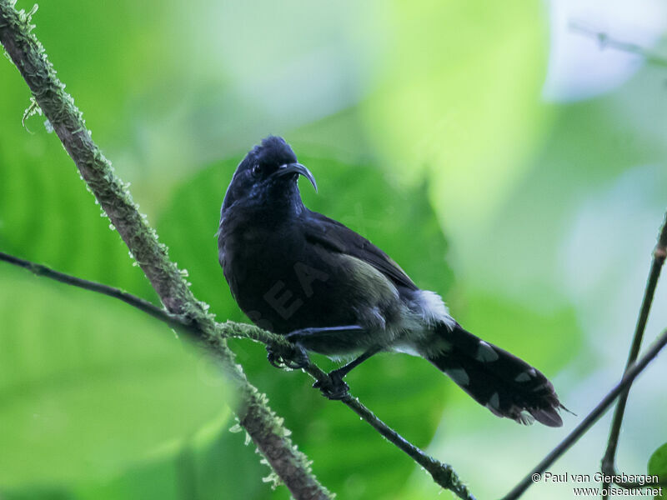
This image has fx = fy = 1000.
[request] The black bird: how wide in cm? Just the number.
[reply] 5.6
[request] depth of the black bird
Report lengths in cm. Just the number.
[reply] 39.6
